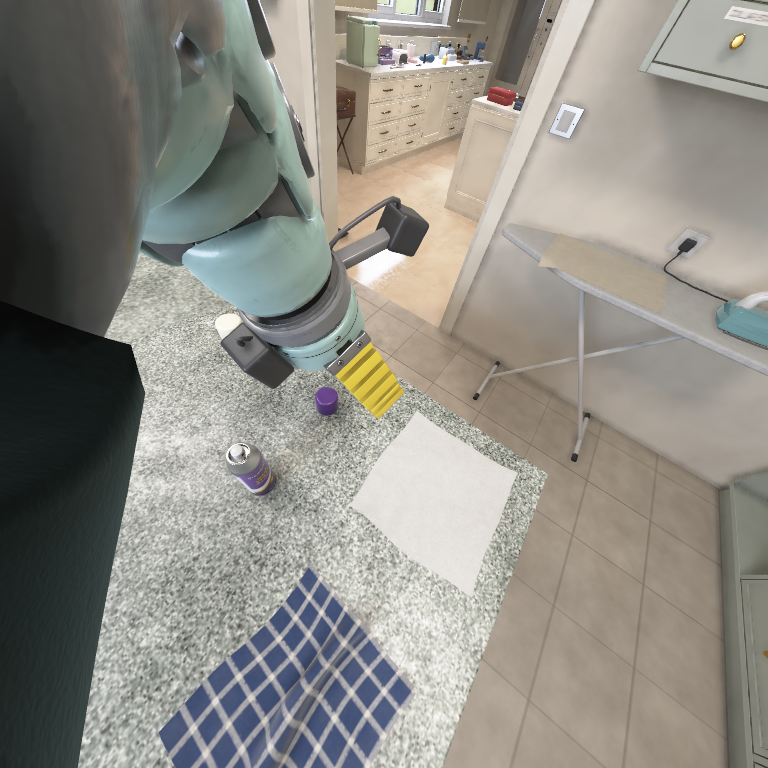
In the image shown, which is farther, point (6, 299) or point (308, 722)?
point (308, 722)

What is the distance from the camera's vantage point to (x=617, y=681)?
107.5cm

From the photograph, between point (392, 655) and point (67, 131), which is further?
point (392, 655)

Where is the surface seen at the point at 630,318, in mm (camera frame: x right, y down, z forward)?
(1171, -311, 1337)

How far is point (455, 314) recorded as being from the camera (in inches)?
74.60

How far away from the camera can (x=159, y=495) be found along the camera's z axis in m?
0.472

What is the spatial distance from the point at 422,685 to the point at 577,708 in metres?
1.192

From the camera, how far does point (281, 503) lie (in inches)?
19.18

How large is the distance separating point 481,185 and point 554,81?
84.75 inches

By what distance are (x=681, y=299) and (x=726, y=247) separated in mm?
246

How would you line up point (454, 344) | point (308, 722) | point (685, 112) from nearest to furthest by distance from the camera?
point (308, 722), point (685, 112), point (454, 344)

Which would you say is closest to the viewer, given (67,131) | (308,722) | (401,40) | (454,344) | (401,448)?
(67,131)

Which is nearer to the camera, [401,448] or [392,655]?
[392,655]

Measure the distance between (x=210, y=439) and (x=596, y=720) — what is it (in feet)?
5.316

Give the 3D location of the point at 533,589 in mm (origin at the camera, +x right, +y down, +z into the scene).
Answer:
(645, 886, 1214)

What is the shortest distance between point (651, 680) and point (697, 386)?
4.119 feet

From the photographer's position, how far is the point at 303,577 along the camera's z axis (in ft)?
1.416

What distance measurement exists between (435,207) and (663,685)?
3873mm

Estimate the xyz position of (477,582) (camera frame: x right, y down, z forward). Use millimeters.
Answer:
(151, 321, 455)

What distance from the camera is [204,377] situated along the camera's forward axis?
0.610 meters

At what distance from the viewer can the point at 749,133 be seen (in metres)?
0.858

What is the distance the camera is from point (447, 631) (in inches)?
16.38

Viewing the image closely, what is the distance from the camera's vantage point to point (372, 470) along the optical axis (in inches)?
21.16
